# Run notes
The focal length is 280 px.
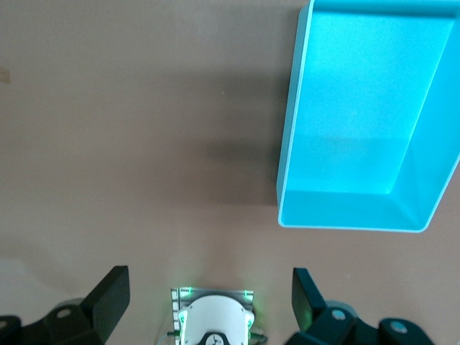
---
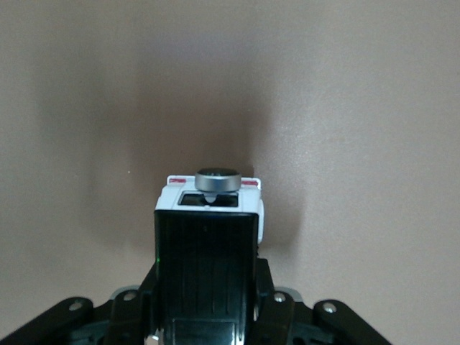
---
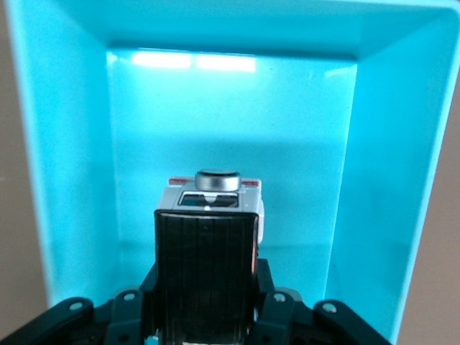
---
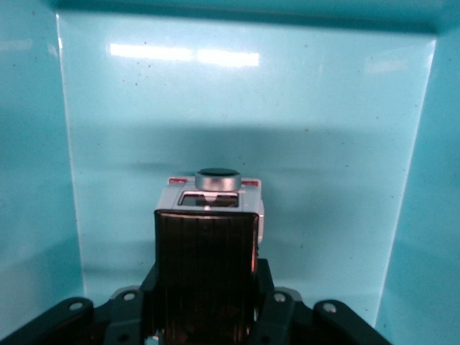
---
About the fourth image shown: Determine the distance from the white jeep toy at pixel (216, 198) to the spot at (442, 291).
14cm.
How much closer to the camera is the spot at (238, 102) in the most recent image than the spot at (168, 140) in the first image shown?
32cm.
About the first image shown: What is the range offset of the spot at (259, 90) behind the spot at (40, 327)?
34cm.
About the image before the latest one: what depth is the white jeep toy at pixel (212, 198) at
13cm.
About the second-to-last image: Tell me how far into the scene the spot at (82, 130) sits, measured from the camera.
20cm.
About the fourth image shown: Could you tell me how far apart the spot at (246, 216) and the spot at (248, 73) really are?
9cm.
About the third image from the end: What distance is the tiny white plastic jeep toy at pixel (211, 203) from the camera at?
12cm.
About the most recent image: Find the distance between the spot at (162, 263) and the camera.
12cm.
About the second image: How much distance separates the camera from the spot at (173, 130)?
16cm.
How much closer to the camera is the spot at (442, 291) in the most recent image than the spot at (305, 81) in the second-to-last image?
9cm.
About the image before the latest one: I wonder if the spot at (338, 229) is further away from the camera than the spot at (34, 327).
Yes.
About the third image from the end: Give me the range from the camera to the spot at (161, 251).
12cm.
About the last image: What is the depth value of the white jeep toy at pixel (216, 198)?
13cm.
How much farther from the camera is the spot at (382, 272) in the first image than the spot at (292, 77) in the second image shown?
47cm.
